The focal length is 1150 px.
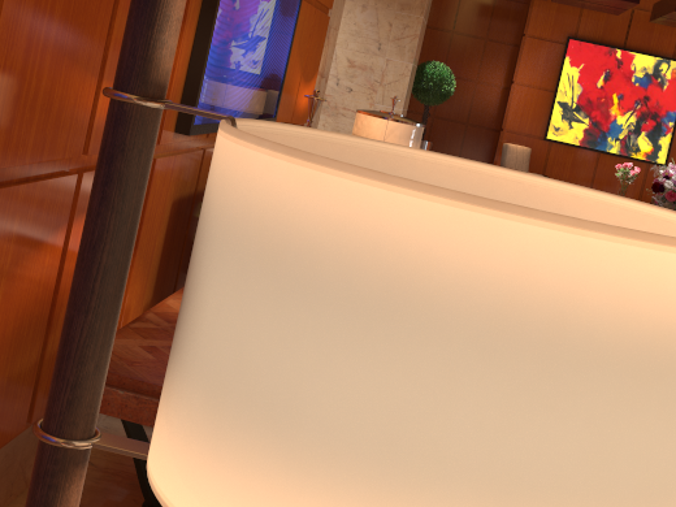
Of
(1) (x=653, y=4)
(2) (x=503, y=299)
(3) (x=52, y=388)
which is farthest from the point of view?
(1) (x=653, y=4)

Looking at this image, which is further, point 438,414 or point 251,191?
point 251,191

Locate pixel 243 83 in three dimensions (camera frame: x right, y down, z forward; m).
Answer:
(-0.42, -0.75, 5.04)

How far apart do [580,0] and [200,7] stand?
13.6 meters

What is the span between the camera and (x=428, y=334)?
0.50 metres

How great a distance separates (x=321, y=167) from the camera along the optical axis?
0.52 m

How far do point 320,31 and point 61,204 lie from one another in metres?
4.61

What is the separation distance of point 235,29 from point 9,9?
2.19 m

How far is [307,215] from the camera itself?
52 centimetres

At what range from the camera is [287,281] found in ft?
1.73

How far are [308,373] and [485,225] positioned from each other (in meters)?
0.10

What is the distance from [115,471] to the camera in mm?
3961

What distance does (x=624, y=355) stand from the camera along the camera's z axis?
51 cm

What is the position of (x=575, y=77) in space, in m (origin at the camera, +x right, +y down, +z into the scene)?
(3.87, -2.87, 18.75)

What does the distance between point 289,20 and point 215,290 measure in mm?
5409

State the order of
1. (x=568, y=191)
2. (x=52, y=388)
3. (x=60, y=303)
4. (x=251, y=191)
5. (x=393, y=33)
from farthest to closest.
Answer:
1. (x=393, y=33)
2. (x=60, y=303)
3. (x=568, y=191)
4. (x=52, y=388)
5. (x=251, y=191)

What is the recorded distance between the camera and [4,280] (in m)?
2.85

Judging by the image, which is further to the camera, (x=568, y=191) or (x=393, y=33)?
(x=393, y=33)

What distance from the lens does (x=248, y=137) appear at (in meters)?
0.55

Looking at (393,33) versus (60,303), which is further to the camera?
(393,33)

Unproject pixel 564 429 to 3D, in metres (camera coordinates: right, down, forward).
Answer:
(0.10, 0.07, 0.51)

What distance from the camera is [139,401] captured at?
9.62 ft

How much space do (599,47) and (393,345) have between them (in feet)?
62.1
